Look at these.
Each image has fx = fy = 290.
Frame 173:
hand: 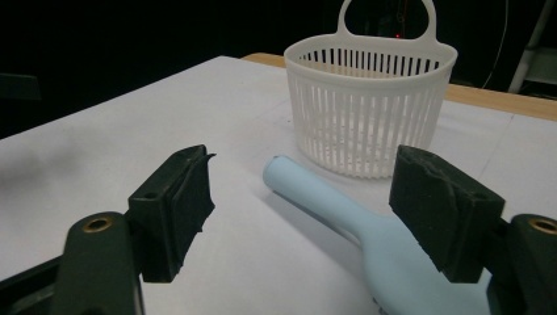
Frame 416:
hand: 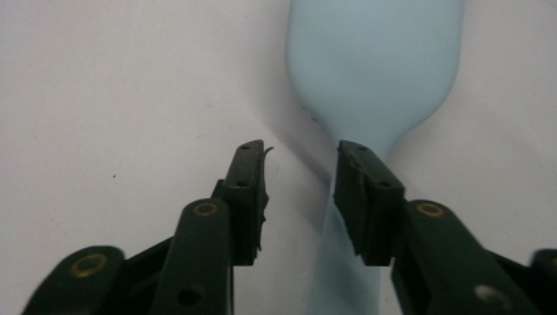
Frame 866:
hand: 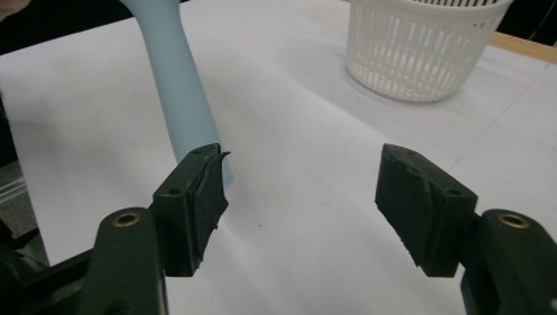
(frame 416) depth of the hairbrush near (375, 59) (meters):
0.096
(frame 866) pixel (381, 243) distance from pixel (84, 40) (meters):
0.477
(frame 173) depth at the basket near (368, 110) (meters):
0.196
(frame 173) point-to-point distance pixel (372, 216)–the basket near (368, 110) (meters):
0.073
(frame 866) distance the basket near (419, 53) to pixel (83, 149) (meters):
0.309
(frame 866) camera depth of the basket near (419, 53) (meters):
0.239
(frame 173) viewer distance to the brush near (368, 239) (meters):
0.159
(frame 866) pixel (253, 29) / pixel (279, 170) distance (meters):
0.275
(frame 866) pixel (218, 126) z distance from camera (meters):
0.272
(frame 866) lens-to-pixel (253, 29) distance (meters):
0.418
